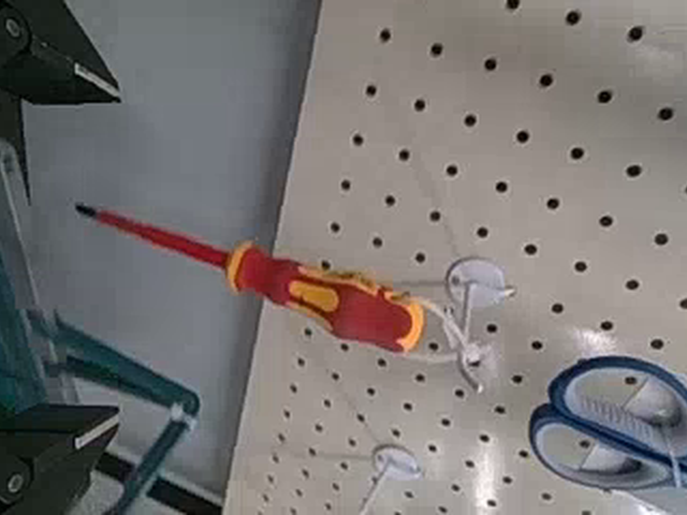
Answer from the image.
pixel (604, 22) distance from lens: 22.1 cm.
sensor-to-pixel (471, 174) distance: 26.6 cm.
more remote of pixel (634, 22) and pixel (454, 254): Pixel (454, 254).
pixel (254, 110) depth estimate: 31.8 cm.
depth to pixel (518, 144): 25.3 cm.
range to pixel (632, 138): 23.6 cm.
